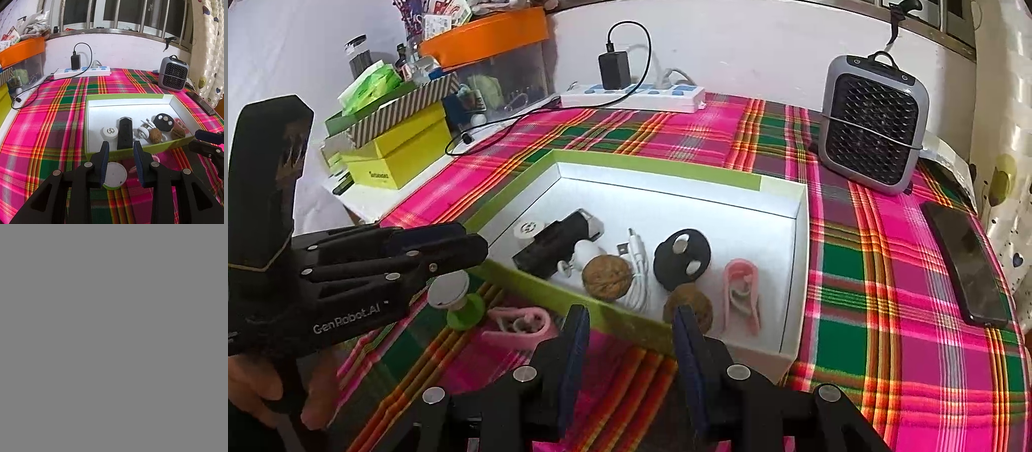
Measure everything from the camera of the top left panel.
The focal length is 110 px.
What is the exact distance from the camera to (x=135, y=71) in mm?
534

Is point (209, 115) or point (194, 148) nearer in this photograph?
point (194, 148)

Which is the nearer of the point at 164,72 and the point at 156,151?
the point at 156,151

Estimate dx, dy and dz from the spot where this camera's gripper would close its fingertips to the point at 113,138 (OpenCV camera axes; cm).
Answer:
(-0.8, 0.5, 5.0)

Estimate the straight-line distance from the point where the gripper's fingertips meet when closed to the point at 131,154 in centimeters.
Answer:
3.5

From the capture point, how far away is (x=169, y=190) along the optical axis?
43 mm

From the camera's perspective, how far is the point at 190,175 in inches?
1.99

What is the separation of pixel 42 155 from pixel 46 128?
0.07 meters

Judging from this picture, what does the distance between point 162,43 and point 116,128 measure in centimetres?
58.4

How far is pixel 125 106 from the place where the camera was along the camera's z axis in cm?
27.1

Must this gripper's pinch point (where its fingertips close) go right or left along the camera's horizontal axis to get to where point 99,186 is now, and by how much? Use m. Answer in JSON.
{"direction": "left", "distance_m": 0.021}

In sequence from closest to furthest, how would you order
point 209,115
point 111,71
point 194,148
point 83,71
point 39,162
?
point 194,148 → point 39,162 → point 209,115 → point 83,71 → point 111,71

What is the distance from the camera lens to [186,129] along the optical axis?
7.76 inches

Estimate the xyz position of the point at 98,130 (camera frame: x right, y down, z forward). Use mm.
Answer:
(-27, 36, 206)

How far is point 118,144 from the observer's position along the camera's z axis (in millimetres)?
166

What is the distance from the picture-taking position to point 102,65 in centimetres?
52.9

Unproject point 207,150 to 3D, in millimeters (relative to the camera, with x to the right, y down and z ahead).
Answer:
(124, 50, 89)

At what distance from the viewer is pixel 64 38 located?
1.328 ft

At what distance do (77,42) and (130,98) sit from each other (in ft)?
1.40

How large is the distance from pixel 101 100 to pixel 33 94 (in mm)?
285

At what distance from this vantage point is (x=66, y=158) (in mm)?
156

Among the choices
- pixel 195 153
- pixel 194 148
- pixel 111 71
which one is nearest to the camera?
pixel 194 148

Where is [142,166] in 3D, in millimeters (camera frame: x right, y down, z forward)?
(24, 44, 73)

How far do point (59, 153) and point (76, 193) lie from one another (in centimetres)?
13.7

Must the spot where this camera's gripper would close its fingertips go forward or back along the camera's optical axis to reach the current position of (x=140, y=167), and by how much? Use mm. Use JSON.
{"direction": "back", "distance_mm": 54}

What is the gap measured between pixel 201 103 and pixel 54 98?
1.780ft

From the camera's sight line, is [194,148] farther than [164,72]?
No
